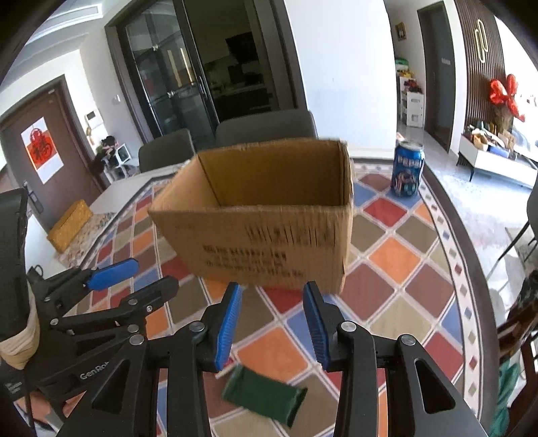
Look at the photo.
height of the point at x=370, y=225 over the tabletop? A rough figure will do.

0 inches.

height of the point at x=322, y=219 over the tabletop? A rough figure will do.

6 inches.

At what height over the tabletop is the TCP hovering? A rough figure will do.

5 inches.

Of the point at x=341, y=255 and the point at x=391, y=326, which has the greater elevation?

The point at x=341, y=255.

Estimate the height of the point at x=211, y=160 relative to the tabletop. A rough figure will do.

5 inches.

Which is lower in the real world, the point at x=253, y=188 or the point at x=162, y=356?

The point at x=253, y=188.

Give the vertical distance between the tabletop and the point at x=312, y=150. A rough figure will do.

5 inches.

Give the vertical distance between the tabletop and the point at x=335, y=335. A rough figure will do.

7 inches.

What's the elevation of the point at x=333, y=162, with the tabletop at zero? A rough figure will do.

5 inches.

